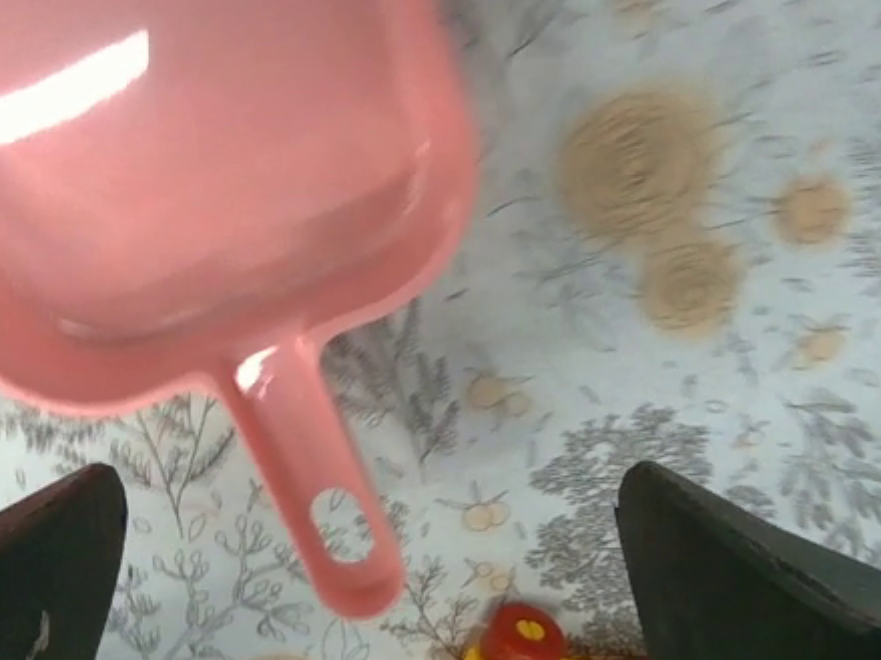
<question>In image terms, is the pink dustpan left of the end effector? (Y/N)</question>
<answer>Y</answer>
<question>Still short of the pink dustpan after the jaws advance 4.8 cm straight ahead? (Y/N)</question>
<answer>Y</answer>
